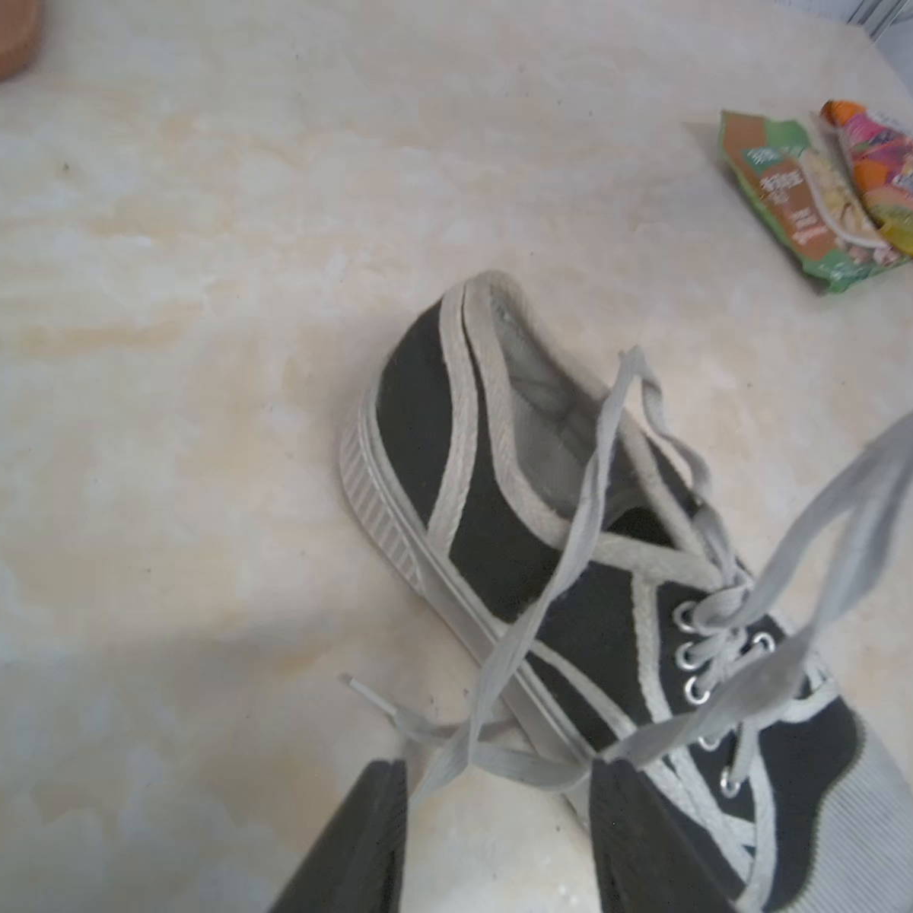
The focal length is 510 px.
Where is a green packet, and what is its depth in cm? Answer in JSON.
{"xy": [794, 185], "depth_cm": 36.3}
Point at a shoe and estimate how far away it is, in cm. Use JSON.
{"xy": [566, 553], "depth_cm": 12.7}
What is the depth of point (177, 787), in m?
0.140
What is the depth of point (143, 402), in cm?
17.6
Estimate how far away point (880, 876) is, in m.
0.158
